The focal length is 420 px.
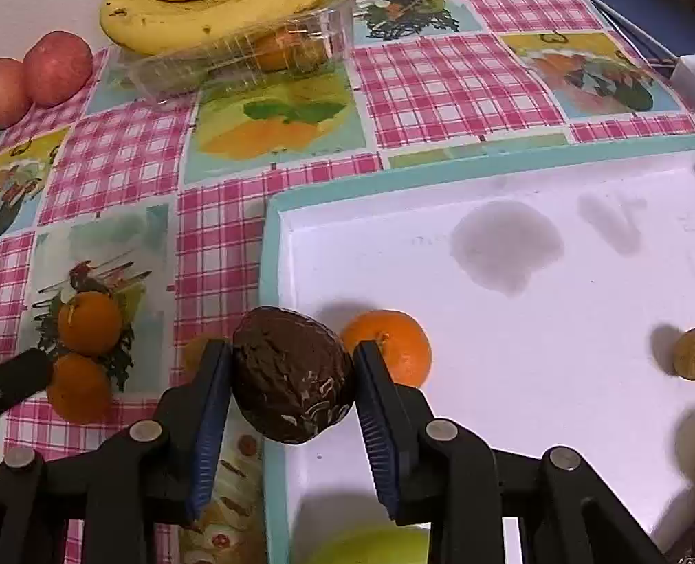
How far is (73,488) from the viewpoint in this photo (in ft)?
0.20

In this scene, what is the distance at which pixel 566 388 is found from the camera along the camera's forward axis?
0.17 m

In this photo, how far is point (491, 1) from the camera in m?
0.31

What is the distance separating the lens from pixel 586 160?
198mm

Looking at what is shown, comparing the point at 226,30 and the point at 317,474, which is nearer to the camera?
the point at 317,474

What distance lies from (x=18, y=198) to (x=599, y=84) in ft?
1.52

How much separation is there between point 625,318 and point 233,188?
0.23 metres

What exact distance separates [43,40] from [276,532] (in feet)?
1.48

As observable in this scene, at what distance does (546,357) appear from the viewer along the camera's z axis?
17.8 cm

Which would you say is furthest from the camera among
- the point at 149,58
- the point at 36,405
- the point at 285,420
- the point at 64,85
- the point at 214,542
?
the point at 64,85

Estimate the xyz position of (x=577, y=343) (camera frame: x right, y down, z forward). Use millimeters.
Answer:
(110, 31, 178)

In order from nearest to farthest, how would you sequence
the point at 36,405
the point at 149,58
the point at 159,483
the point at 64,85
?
the point at 159,483 → the point at 36,405 → the point at 149,58 → the point at 64,85

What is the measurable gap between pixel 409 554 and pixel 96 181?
0.963 feet

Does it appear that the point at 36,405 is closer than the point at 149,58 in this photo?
Yes

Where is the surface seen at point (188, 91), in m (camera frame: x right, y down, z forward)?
(-0.119, -0.146, 0.283)

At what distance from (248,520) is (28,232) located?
10.08 inches

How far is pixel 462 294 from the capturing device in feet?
0.64

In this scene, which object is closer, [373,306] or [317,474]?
[317,474]

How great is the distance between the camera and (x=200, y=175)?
243mm

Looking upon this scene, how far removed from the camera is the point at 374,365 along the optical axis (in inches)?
4.14

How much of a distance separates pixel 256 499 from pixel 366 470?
0.05 m

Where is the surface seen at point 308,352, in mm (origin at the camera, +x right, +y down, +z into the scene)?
(-10, 19, 113)

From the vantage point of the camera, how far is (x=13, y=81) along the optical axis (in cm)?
29.6
